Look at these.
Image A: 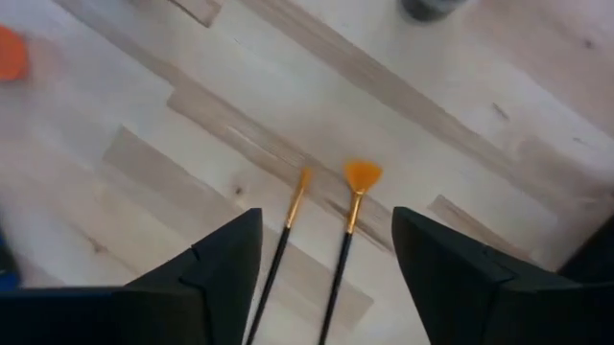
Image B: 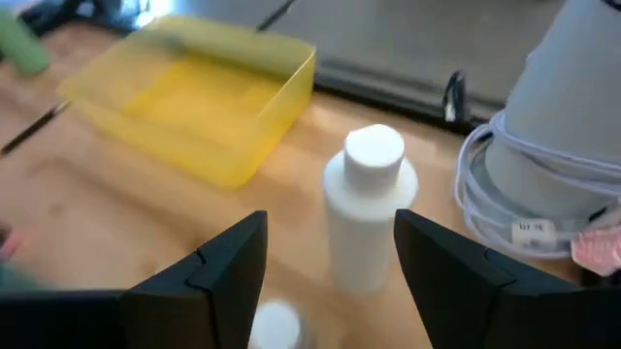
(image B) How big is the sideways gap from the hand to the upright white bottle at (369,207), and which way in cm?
Right by 1.8 cm.
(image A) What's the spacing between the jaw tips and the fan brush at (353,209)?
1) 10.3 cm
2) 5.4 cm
1) 10.3 cm
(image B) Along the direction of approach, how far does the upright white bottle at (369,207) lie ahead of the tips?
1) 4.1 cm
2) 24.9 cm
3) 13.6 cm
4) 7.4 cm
1) 4.1 cm
